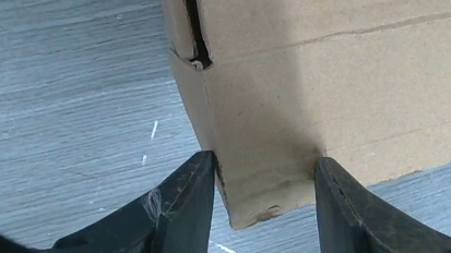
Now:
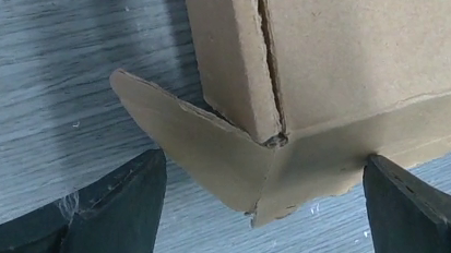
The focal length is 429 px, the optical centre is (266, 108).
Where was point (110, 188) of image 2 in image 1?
on the gripper
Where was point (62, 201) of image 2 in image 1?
on the gripper
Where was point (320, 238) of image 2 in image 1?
hidden
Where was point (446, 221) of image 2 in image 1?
on the gripper
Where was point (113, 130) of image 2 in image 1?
[147, 24]
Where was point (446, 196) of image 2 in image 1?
on the gripper
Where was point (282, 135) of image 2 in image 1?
moved
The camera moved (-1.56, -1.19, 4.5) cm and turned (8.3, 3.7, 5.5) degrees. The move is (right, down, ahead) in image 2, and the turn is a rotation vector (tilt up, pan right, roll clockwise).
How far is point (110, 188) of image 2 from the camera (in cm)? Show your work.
Same point in image 1: it moves with the camera, so can't triangulate
Depth ≈ 10.8 cm
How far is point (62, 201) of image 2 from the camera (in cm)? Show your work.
Same point in image 1: it moves with the camera, so can't triangulate
Depth ≈ 9.9 cm
